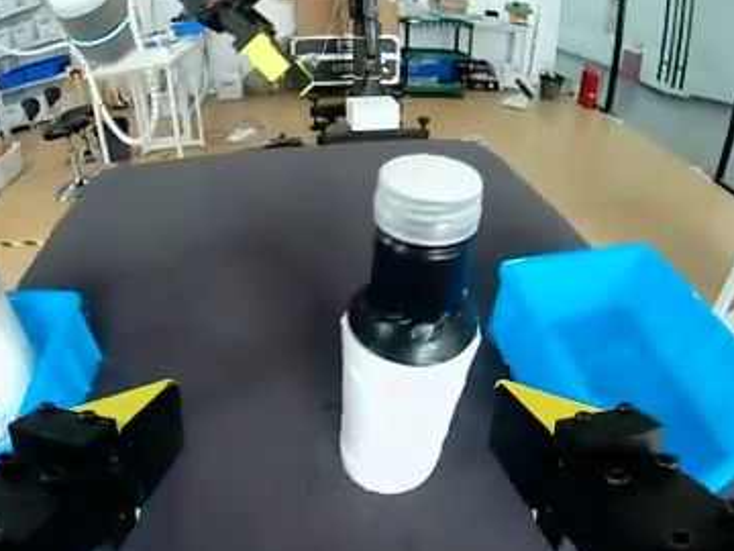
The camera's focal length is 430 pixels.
Input: From this vantage point, how far off is the cap @ 427,194?
[1] 14.7 cm [2] 22.8 cm
Output: [1]
Input: I'm wondering whether the cap @ 427,194 is less wide than 2 cm.
[1] No [2] Yes
Output: [1]
